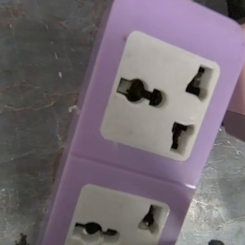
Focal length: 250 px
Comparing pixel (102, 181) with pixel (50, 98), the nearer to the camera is pixel (102, 181).
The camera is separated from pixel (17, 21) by 0.097 metres.
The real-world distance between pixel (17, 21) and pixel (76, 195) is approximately 0.067 metres.
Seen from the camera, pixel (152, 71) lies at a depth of 0.080 metres.
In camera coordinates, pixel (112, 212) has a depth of 0.088 metres.
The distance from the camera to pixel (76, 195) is 0.084 metres.
